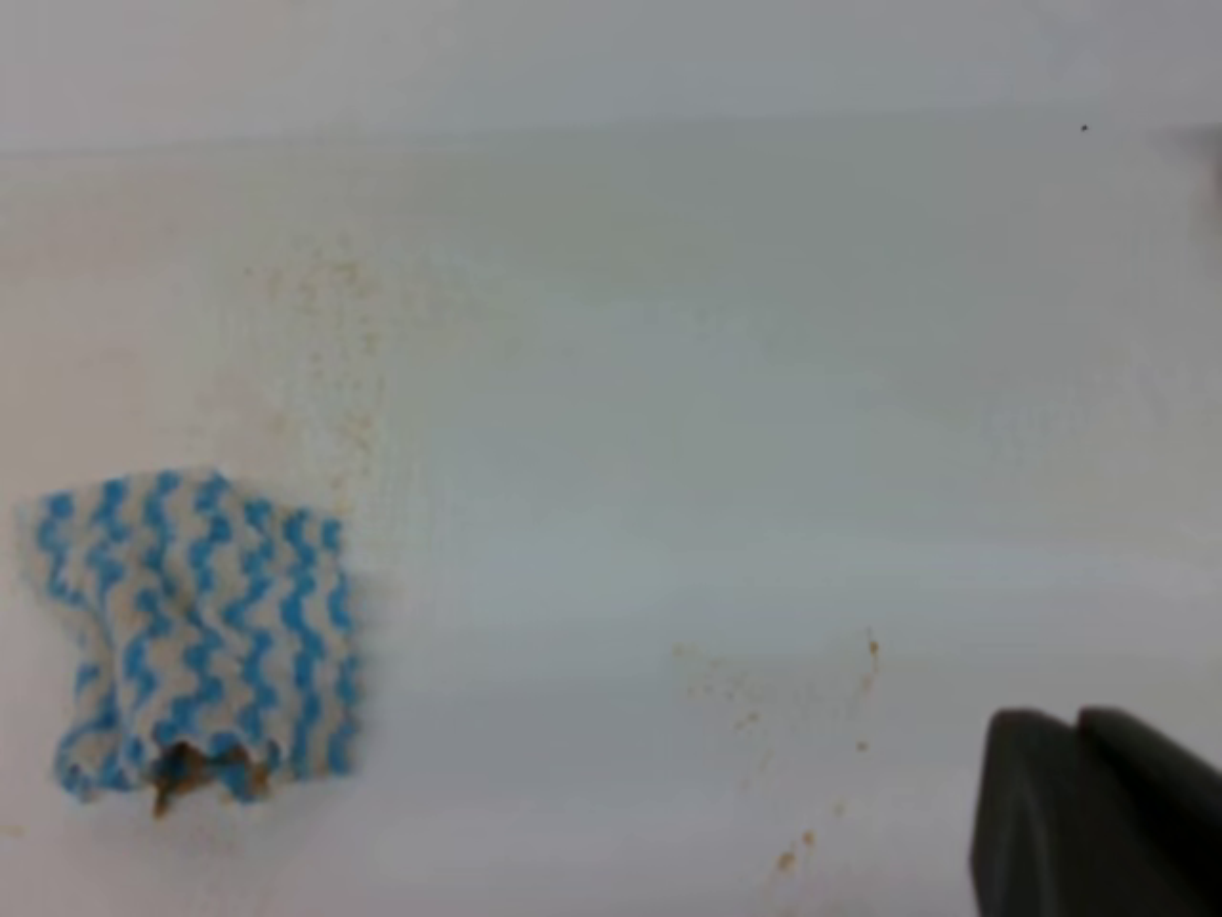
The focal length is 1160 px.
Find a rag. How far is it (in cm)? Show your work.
Position in the image: (197, 631)
Endpoints: (80, 654), (354, 616)
Size in the image = √((354 − 80)² + (654 − 616)²) = 277 px
Real size ≈ 7.1 cm
Depth = focal length × real size ÷ size in the image = 1160 × 7.1 ÷ 277 = 29.7 cm
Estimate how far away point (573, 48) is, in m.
0.536
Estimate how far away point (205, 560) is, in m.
0.314
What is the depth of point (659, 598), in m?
0.334
